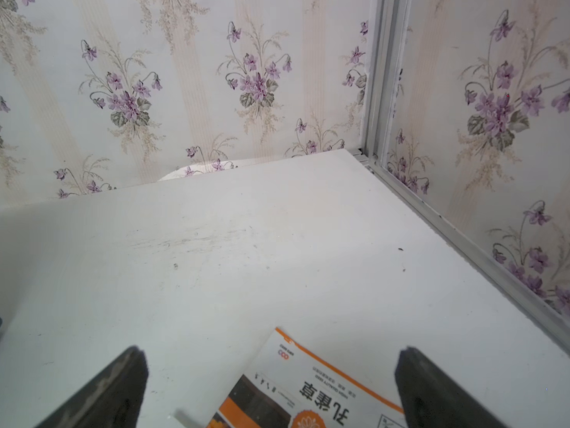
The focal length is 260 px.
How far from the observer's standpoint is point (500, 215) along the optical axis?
31.9cm

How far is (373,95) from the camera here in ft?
1.639

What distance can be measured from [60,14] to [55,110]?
0.437 feet

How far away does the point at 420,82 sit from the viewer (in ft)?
1.300

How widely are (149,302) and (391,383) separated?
217 mm

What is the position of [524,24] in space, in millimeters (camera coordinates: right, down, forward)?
(227, -169, 268)

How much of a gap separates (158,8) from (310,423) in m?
0.503

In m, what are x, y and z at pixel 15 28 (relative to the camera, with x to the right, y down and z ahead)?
(-0.389, -0.249, 0.341)

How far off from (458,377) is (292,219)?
0.691ft

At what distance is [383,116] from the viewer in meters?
0.485

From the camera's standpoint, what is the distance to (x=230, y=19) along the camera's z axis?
40.2cm

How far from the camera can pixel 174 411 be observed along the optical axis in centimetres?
17.5

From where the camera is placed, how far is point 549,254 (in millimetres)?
279

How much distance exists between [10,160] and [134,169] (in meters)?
0.206

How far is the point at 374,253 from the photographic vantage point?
0.289 m

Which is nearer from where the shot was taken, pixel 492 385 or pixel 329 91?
pixel 492 385

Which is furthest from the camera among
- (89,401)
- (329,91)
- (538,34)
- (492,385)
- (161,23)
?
(329,91)

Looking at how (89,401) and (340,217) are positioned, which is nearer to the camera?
(89,401)

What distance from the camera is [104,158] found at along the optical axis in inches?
17.92

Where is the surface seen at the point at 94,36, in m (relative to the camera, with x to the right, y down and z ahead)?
(-0.290, -0.250, 0.368)

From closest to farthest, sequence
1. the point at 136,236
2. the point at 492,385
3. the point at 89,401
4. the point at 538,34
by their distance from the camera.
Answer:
the point at 89,401 < the point at 492,385 < the point at 538,34 < the point at 136,236

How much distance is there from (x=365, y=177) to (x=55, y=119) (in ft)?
1.715

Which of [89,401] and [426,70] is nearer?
[89,401]
